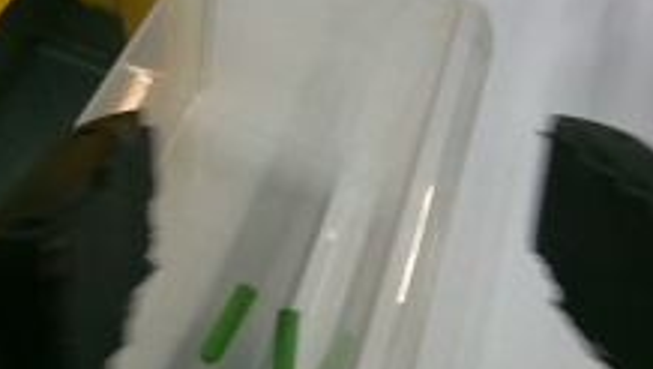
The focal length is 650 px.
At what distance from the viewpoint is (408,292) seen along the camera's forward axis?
0.126m

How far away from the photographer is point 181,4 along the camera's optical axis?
0.166 metres

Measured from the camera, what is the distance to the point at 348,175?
0.251 meters

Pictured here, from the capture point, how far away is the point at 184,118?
244 mm

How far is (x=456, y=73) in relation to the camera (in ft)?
0.504

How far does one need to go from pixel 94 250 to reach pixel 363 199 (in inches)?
7.04

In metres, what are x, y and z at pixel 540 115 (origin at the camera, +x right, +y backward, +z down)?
(0.090, -0.281, -0.030)

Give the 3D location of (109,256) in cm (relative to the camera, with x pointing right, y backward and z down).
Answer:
(-2.6, -7.7, 0.9)

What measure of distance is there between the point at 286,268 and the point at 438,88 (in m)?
0.103

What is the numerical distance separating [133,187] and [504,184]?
7.84 inches

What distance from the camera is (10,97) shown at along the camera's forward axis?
0.217 meters

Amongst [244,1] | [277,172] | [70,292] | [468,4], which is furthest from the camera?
[277,172]

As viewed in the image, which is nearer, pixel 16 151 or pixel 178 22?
pixel 178 22

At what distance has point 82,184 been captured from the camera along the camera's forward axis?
7.5cm

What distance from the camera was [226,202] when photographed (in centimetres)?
23.6

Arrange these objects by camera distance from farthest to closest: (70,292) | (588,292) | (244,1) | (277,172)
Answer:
(277,172)
(244,1)
(588,292)
(70,292)

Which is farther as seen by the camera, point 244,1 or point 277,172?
point 277,172

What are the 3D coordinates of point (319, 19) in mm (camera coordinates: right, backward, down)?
(-2, -183, -47)

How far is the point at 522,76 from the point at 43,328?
259 millimetres

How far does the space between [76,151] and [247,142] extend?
0.166 meters

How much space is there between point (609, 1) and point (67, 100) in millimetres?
258

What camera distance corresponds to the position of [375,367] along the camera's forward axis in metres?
0.117

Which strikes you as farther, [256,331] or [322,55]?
[256,331]
